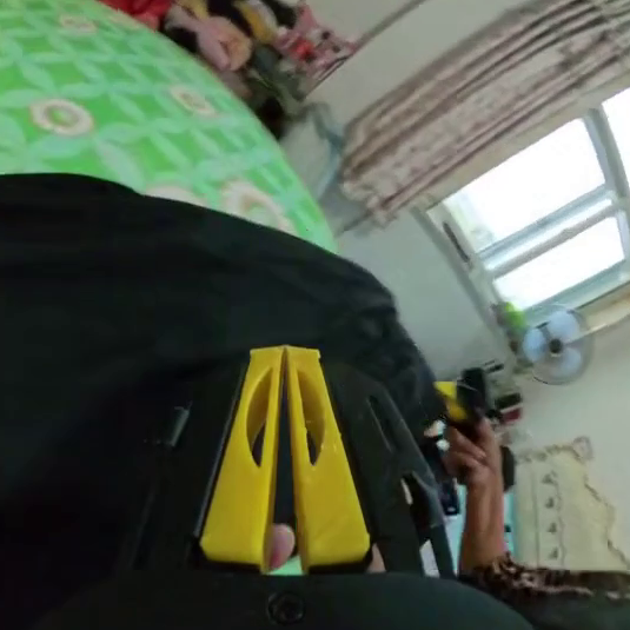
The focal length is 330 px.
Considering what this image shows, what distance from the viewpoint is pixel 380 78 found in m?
1.439

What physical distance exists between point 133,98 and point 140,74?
8.0cm

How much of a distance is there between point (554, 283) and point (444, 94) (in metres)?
1.906

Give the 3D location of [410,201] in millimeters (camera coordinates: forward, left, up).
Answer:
(1731, -525, 617)

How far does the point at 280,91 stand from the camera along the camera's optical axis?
1.237 metres

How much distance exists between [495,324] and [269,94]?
2.078 metres

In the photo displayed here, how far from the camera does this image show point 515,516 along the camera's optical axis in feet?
6.048

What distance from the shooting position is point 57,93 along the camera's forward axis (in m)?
0.215

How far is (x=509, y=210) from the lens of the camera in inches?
84.06

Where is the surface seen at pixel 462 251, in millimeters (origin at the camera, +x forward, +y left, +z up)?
(2108, -989, 437)

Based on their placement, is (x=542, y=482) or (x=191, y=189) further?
(x=542, y=482)

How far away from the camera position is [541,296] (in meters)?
2.490

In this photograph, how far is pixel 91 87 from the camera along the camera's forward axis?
0.836ft

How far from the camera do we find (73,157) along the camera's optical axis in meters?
0.206

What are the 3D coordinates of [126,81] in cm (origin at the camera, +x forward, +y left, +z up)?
(30.7, 21.6, 29.5)

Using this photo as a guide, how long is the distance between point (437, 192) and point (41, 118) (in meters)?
1.870

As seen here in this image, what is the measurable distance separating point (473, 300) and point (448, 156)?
1038 millimetres

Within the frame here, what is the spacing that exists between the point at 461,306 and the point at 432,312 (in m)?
0.207

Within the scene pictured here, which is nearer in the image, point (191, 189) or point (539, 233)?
point (191, 189)

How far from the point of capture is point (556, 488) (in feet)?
5.929

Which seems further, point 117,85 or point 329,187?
point 329,187
